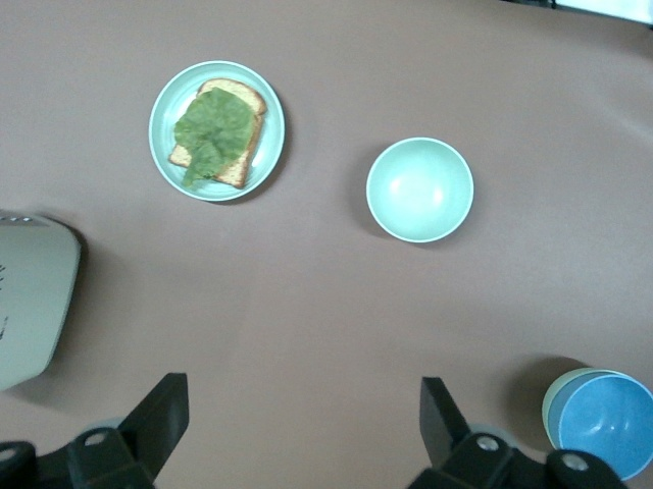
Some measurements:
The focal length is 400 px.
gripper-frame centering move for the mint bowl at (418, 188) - Right: 133 millimeters, then up: 111 millimeters.
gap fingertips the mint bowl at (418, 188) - 433 millimeters.
